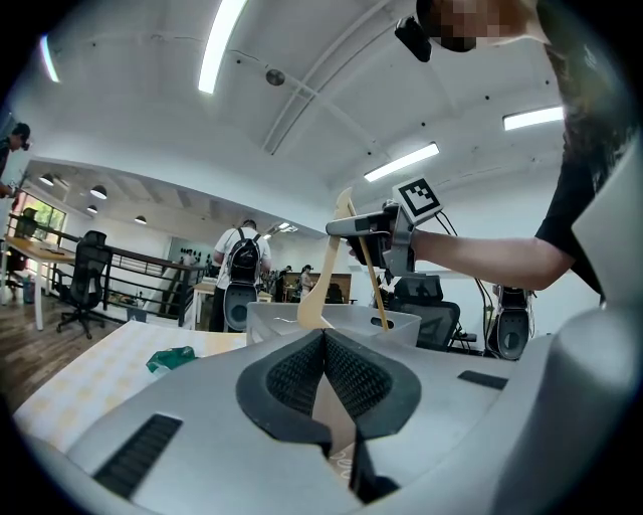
> Say the depth of the point at (230, 165). Measure in metres. Digits only.
2.42
> i need the depth for the point at (334, 184)
Measure in metres. Digits only.
3.79
> Please tell me the depth of the point at (296, 254) as seen from the camera. Measure in metres. Digits only.
6.54
> Let me know the depth of the point at (412, 333). Measure in metres. Digits only.
0.31
> Tell me the distance from the camera to the point at (432, 145). Measure in metres. Digits only.
1.62
> Next, the distance between the point at (432, 145) and the point at (230, 165). Measure in metres. Digits only.
3.44
> I want the one farther from the camera, the point at (257, 161) or the point at (433, 317).
point at (257, 161)
